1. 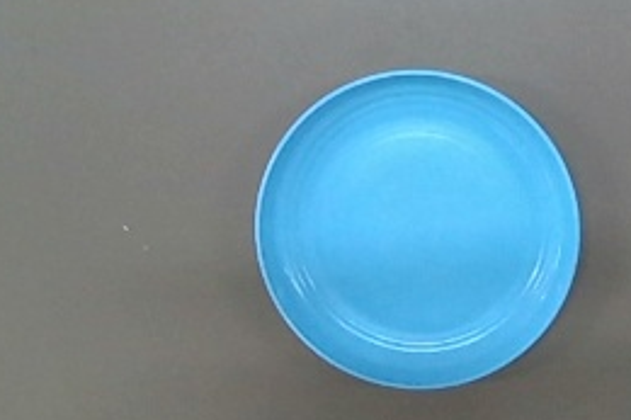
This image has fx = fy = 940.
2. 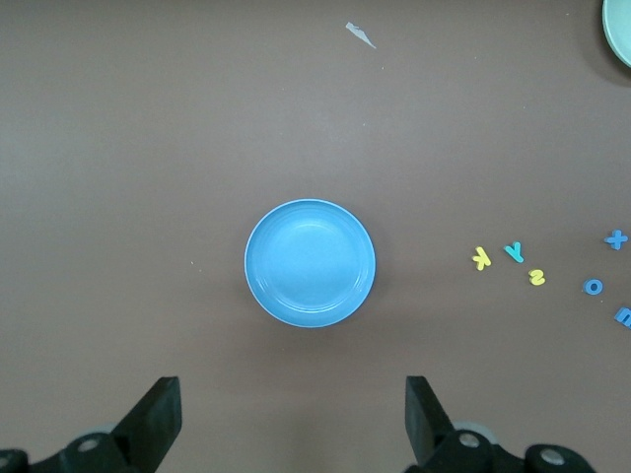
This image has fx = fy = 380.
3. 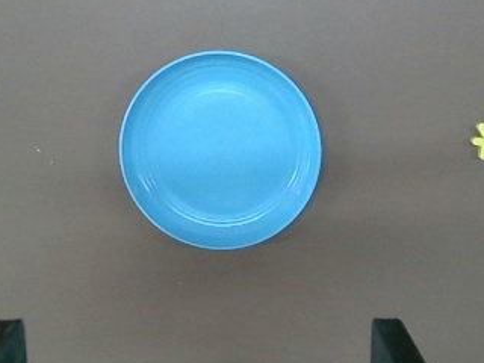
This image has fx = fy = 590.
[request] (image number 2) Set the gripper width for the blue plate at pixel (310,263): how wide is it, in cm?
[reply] roughly 19.9 centimetres
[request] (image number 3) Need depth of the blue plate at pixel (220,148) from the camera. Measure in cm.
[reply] roughly 59.2 centimetres
